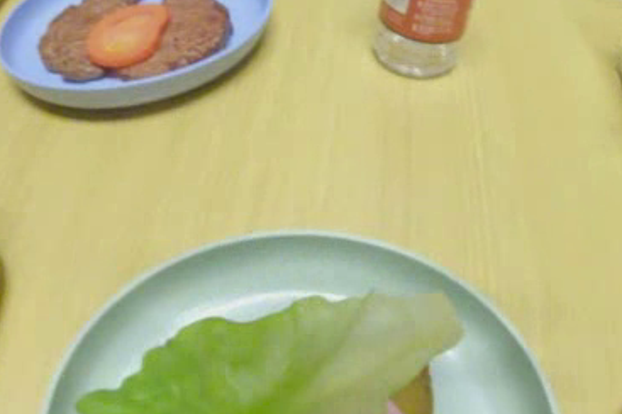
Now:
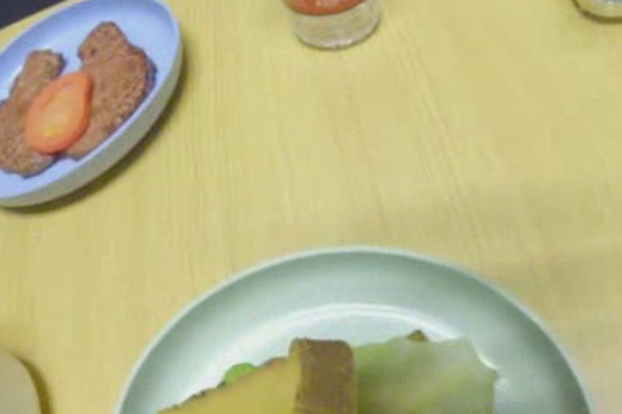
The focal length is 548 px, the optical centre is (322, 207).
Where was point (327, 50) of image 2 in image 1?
[398, 73]
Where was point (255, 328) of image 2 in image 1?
[255, 293]
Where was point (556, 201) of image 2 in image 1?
[563, 267]
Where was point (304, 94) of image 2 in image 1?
[366, 103]
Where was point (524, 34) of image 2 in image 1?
[577, 120]
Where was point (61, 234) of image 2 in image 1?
[82, 144]
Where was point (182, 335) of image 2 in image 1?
[181, 274]
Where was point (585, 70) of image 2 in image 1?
[620, 167]
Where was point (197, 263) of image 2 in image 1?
[210, 217]
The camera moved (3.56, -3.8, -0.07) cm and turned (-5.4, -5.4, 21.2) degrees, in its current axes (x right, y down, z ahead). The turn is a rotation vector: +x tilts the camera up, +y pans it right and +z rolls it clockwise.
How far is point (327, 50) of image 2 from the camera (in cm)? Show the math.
In image 1: (398, 73)
Lens distortion: too large to triangulate
Depth by eye ≈ 35.4 cm
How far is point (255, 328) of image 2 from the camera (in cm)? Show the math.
In image 1: (255, 293)
Lens distortion: too large to triangulate
Depth by eye ≈ 24.3 cm
